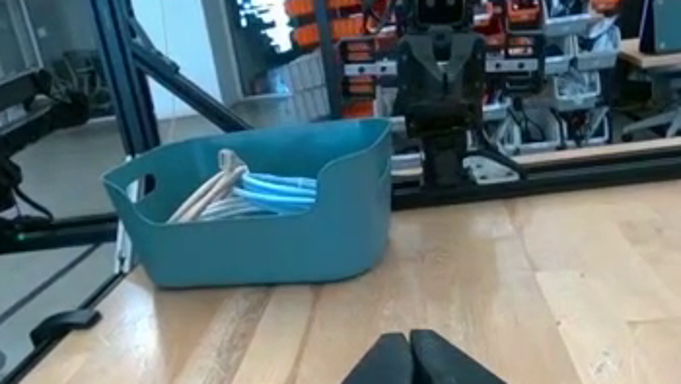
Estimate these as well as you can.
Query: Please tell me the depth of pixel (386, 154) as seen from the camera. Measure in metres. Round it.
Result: 0.59 metres
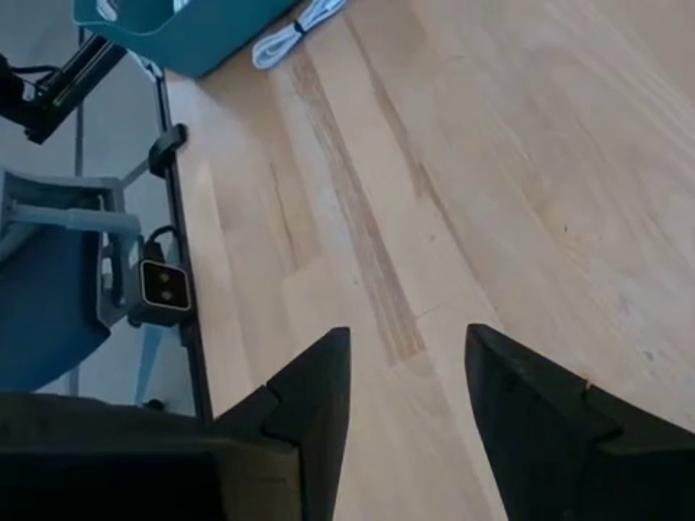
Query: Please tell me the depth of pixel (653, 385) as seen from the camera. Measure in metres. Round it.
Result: 0.22 metres
